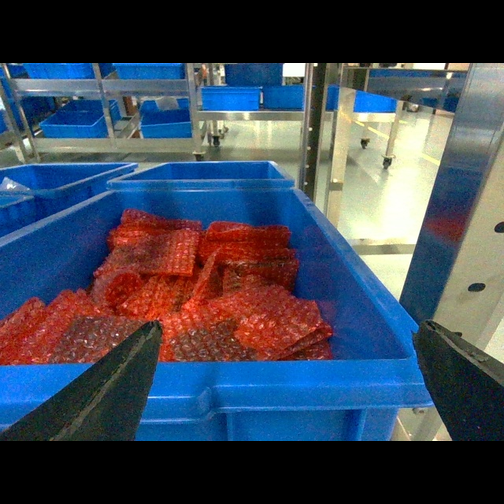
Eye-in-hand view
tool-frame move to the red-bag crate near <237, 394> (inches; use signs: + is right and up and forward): [-0.7, -2.0, +0.6]
